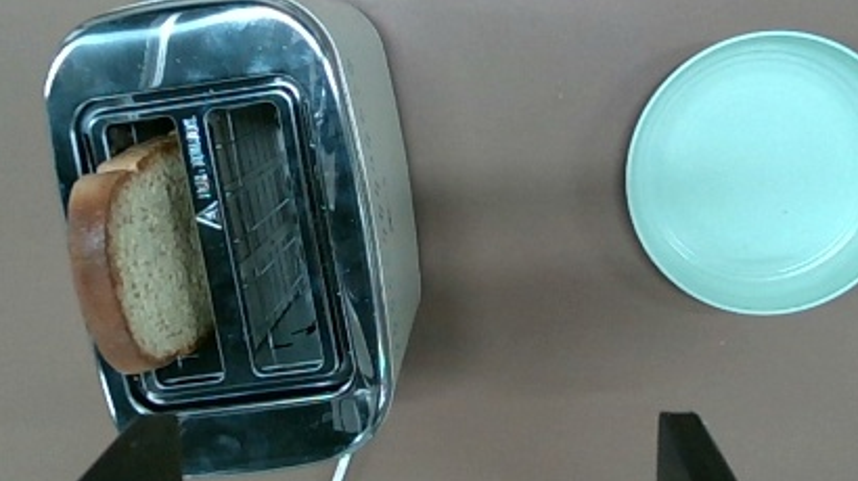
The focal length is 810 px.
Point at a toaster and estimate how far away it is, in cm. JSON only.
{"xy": [268, 84], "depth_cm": 39.0}
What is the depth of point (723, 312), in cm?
59.0
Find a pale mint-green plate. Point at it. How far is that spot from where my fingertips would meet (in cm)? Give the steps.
Where the fingertips would meet: pixel (422, 430), depth ≈ 16.4 cm
Pale mint-green plate: pixel (771, 172), depth ≈ 56.9 cm
Ahead = object depth - fingertip depth = 56.9 - 16.4 = 40.5 cm
Right of the fingertips ≈ 22.0 cm
Down from the fingertips ≈ -2.8 cm
Total distance = √(ahead² + right² + down²) = √(40.5² + 22.0² + (-2.8)²) = 46.2 cm
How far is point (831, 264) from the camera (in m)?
0.572
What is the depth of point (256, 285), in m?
0.424
